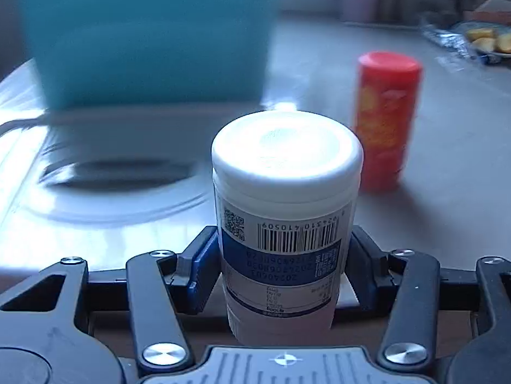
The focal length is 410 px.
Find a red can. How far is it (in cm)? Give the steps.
Location: (390, 78)
Endpoints: (355, 120), (411, 123)
Size in the image = sqrt((411 - 355)^2 + (123 - 120)^2) = 56 px
Actual size ≈ 4.5 cm
Distance from the camera = focal length * actual size / size in the image = 410 * 4.5 / 56 = 32.9 cm
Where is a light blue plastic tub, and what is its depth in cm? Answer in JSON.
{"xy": [132, 24], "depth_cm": 39.1}
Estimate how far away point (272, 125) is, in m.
0.127
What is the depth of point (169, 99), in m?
0.445
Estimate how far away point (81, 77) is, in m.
0.414
